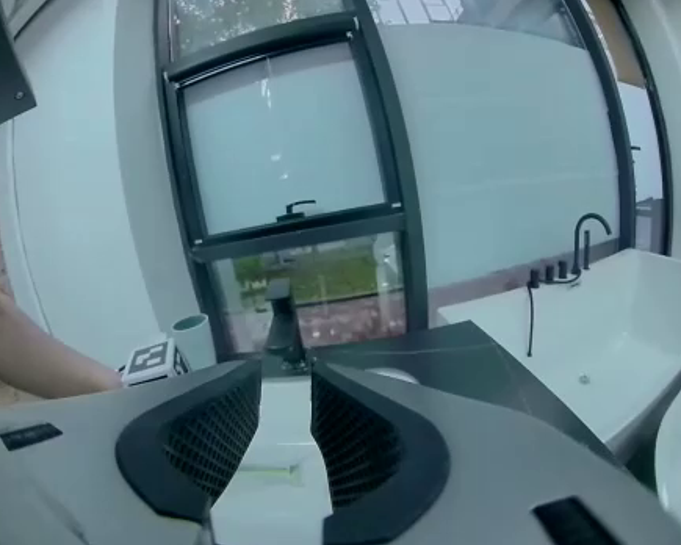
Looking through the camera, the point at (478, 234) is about 51 inches away.
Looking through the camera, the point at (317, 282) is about 50 inches away.
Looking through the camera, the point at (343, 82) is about 39 inches away.
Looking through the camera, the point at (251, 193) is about 44 inches away.
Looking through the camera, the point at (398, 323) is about 54 inches away.
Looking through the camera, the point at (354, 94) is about 40 inches away.
